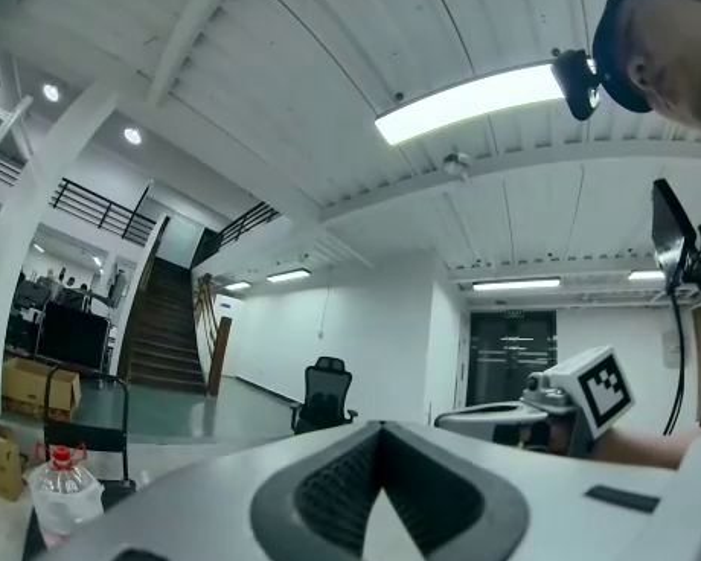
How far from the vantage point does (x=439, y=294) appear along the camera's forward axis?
121.34 inches

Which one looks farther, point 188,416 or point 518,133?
point 188,416

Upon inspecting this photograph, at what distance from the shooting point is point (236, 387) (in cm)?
416.6

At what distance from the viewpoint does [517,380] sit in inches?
143.61

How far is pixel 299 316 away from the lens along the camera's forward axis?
14.419ft

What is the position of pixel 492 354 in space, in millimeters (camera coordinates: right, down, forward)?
(3017, 1540, 4162)

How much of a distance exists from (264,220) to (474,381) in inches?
210.21

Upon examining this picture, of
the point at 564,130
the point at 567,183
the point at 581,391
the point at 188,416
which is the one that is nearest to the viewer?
the point at 581,391

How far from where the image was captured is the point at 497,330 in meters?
4.304

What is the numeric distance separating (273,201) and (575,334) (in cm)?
559.8

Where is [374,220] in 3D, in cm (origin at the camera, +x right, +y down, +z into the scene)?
(27.7, -73.8, 279.0)

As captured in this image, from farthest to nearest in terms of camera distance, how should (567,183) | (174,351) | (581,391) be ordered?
(174,351) → (567,183) → (581,391)

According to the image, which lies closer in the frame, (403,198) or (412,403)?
(403,198)

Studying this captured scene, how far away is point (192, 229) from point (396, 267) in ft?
27.289

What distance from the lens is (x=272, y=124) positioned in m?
1.769

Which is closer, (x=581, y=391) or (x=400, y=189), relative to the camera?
(x=581, y=391)

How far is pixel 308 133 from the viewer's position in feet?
5.953

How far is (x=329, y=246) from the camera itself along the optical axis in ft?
11.903

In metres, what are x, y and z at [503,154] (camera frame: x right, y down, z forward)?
(1.172, -1.046, 1.508)

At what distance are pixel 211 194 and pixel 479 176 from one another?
7724 mm

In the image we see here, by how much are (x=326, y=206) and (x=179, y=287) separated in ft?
16.402

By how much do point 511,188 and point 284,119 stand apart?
2.055 meters

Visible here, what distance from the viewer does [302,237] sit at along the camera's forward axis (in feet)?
10.066
